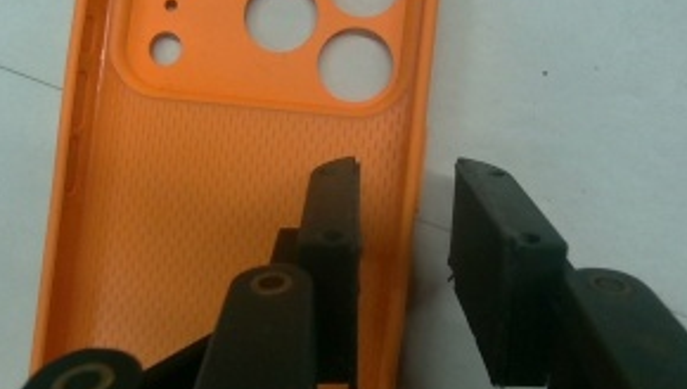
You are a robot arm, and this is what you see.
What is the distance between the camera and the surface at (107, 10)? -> 11.8 cm.
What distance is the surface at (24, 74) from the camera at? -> 12.5 cm.
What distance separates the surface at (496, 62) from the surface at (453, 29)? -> 1.2 cm.
